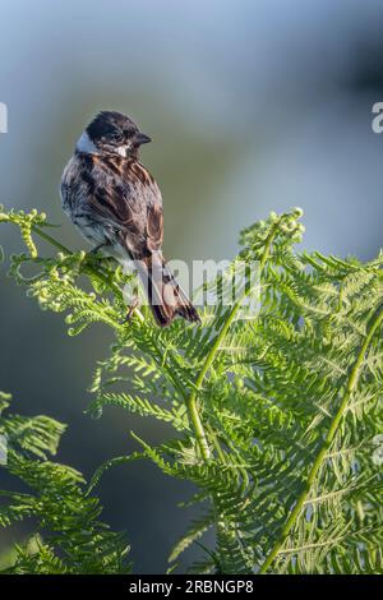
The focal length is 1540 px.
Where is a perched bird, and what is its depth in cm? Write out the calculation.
Location: (123, 208)
Edges: (87, 127), (171, 321)
Apparent span = sqrt((171 - 87)^2 + (321 - 127)^2) = 211 px
Actual span ≈ 13.2 cm
Depth = focal length * actual span / apparent span = 1540 * 13.2 / 211 = 96.3 cm
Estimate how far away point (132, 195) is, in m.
0.963
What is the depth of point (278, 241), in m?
0.525
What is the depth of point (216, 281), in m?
0.532
